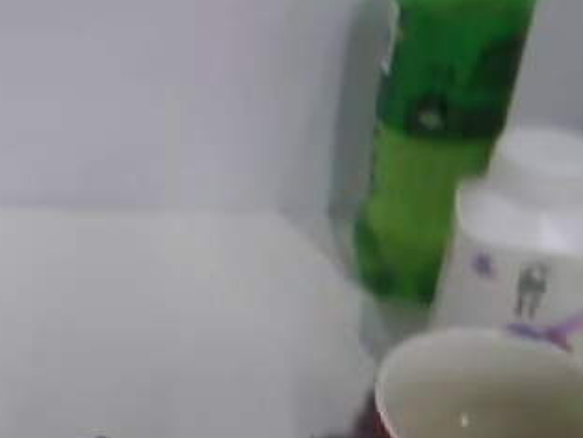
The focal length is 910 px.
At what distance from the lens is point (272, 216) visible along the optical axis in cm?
54.0

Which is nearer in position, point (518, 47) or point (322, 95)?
point (518, 47)

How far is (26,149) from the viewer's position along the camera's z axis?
0.502 m

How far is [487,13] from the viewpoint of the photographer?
1.288ft

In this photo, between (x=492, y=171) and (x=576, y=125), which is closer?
(x=492, y=171)

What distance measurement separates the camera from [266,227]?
52.9cm

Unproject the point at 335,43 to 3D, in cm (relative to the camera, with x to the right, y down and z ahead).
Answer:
(2.2, -9.2, 49.2)

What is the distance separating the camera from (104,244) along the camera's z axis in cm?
49.9

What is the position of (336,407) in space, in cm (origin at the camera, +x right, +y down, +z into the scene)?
(2.0, 8.2, 39.9)

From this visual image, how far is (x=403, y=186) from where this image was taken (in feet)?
1.435

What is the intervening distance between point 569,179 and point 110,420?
8.03 inches

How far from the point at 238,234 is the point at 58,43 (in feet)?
0.472

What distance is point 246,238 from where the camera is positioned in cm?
51.6

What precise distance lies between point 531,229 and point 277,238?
0.194 m

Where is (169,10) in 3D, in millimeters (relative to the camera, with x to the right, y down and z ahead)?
(-63, -108, 473)

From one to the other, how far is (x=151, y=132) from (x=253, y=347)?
14.6 centimetres

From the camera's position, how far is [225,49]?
1.598 feet

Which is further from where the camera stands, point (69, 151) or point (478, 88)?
point (69, 151)

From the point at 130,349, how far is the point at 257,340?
0.061 meters

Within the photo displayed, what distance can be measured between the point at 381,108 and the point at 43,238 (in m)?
0.199

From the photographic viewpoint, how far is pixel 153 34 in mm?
479

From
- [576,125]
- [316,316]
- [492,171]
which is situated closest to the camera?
[492,171]

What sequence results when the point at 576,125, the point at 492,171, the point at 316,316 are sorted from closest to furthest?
1. the point at 492,171
2. the point at 316,316
3. the point at 576,125
